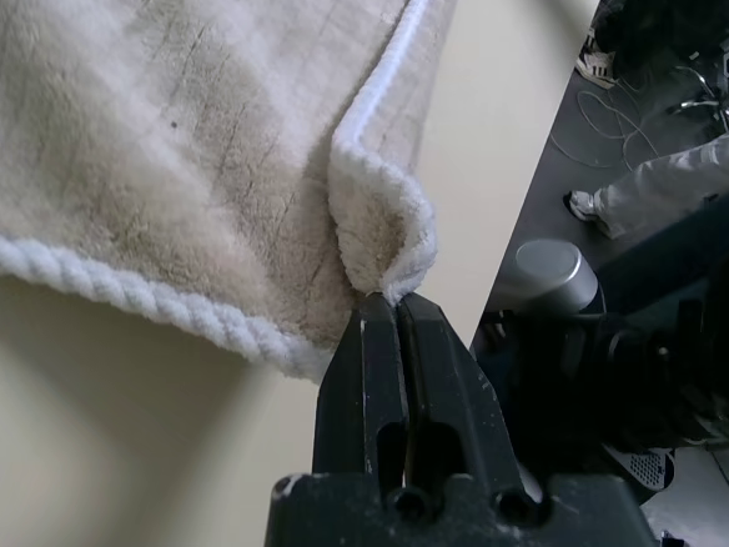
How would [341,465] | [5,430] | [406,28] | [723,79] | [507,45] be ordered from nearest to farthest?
[341,465] → [5,430] → [406,28] → [507,45] → [723,79]

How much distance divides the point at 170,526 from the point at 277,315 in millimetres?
69

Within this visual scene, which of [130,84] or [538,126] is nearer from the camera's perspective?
[130,84]

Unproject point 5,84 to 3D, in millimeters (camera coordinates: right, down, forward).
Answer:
(-94, -49, 129)

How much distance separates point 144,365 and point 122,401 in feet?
0.039

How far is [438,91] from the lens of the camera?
0.903 feet

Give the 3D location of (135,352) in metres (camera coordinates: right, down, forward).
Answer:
(-0.070, 0.024, 0.150)

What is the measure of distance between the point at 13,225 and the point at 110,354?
4.6cm

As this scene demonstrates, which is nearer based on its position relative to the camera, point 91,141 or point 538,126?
point 91,141

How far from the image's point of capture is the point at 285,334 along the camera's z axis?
13.1cm

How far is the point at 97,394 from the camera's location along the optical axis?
0.141m

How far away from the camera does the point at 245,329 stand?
0.126 meters

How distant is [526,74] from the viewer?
13.11 inches

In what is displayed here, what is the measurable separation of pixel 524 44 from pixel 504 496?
1.155 feet

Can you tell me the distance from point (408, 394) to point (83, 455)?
101 mm

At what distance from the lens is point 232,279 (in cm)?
13.2

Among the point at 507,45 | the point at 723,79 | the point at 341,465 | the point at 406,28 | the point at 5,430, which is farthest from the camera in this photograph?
the point at 723,79

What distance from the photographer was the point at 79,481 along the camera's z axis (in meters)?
0.131

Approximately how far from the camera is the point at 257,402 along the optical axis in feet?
0.537

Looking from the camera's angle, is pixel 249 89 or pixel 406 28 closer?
pixel 249 89

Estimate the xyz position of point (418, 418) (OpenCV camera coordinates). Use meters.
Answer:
(0.009, 0.024, 0.081)

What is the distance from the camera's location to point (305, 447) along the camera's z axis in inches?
6.58
